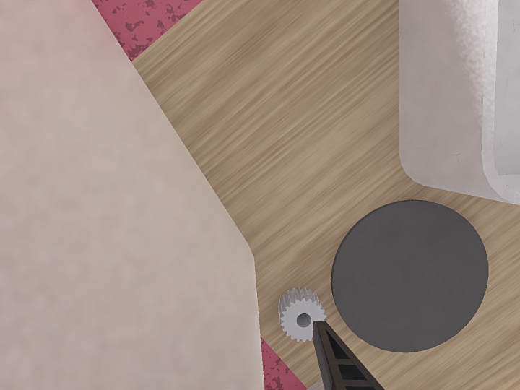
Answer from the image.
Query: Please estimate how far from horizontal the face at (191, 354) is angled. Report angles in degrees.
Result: 90
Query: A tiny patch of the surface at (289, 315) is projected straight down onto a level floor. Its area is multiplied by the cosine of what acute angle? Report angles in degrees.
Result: 1
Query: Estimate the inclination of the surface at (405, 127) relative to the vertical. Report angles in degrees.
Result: 0
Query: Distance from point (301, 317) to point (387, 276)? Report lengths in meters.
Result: 0.062
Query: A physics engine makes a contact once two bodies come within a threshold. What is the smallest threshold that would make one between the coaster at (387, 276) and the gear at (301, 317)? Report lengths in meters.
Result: 0.009
